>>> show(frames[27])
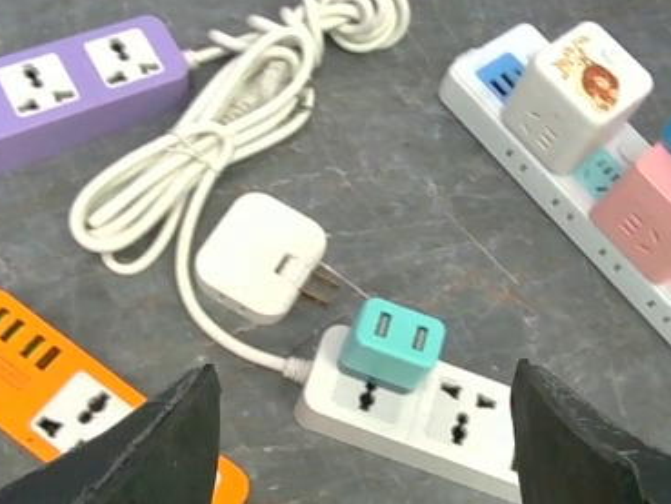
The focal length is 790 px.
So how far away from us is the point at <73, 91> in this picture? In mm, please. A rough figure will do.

436 mm.

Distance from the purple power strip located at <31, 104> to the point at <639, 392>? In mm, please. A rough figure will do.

374 mm.

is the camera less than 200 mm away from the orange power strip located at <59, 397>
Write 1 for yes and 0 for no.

0

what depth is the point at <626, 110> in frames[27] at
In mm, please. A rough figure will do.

430 mm.

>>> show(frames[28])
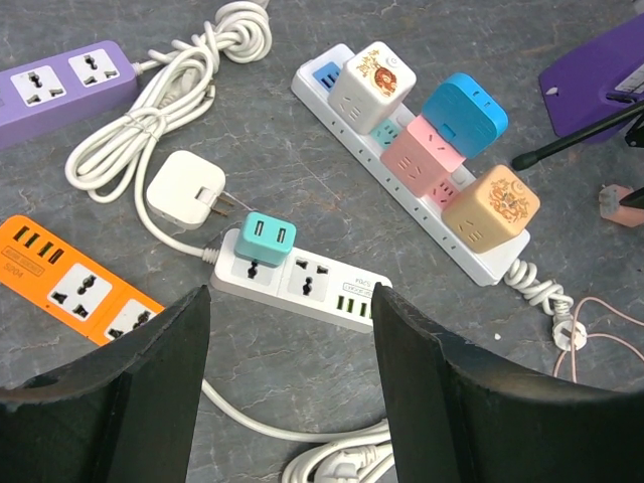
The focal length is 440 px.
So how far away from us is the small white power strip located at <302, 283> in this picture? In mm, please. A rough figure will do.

375 mm.

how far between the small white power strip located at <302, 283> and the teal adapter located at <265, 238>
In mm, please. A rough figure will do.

65 mm.

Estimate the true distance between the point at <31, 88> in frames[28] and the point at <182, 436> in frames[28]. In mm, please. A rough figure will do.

372 mm.

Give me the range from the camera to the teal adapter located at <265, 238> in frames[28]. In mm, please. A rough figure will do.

329 mm.

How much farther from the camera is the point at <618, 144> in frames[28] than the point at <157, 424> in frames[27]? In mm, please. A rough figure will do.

521 mm.

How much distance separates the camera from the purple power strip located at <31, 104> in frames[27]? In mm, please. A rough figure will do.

428 mm.

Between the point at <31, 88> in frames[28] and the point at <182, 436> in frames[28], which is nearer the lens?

The point at <182, 436> in frames[28].

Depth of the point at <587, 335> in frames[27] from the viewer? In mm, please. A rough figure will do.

460 mm.

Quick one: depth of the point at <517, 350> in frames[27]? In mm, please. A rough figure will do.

447 mm.

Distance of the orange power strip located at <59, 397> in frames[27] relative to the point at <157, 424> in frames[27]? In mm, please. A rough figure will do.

274 mm.

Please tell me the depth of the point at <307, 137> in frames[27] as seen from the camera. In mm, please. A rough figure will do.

487 mm.

